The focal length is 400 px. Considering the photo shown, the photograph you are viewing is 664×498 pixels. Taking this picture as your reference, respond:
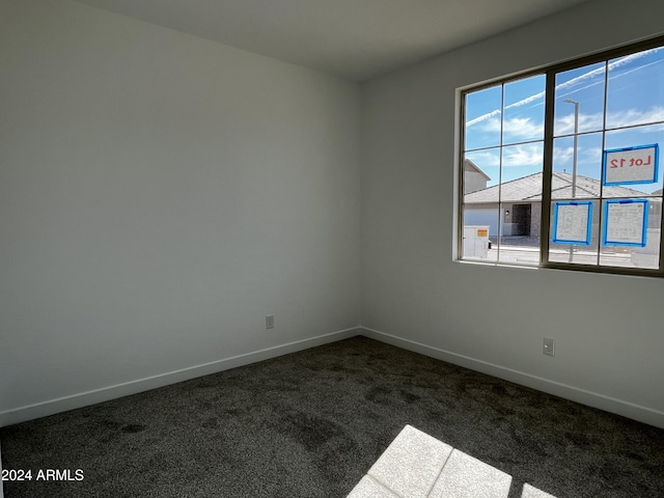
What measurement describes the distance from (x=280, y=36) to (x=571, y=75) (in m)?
2.21

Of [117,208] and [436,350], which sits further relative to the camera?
[436,350]

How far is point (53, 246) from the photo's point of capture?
2.69 m

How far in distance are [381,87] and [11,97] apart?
309 centimetres

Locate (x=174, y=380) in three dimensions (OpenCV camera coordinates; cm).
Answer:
(-128, 107, 323)

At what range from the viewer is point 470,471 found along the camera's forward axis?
6.85ft

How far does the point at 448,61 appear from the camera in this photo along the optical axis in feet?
11.5

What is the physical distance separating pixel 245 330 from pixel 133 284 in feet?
3.47

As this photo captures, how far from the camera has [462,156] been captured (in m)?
3.56

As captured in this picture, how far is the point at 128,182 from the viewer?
296cm

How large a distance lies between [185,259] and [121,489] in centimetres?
171

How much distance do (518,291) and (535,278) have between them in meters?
0.17

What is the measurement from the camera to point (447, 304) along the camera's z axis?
3.65 metres

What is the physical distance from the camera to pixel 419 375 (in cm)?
336

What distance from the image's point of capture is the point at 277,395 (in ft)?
9.80

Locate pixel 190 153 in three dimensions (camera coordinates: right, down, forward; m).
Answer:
(-1.16, -0.78, 3.23)

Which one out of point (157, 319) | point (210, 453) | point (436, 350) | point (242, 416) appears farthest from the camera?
point (436, 350)

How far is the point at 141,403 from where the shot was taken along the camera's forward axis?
9.43 feet

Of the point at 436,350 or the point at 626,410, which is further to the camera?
the point at 436,350

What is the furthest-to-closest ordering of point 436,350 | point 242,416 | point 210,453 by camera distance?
point 436,350 > point 242,416 > point 210,453

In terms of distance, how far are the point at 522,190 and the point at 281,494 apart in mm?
2697

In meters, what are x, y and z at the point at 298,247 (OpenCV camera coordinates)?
(-0.34, -0.02, 3.96)

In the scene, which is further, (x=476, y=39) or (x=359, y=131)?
(x=359, y=131)
